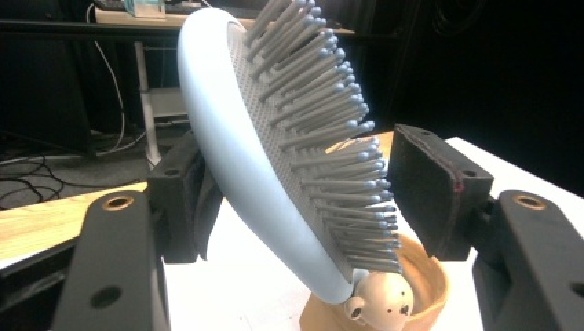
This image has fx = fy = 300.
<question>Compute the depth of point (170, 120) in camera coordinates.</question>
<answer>About 195.9 centimetres.</answer>
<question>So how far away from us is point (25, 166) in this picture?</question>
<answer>Estimated at 146.4 centimetres.</answer>
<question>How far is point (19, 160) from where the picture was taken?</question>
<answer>The depth is 148.0 centimetres.</answer>
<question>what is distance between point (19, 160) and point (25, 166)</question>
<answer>The distance is about 5.3 centimetres.</answer>
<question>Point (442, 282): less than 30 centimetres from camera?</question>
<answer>yes</answer>
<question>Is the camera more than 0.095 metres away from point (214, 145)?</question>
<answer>no</answer>
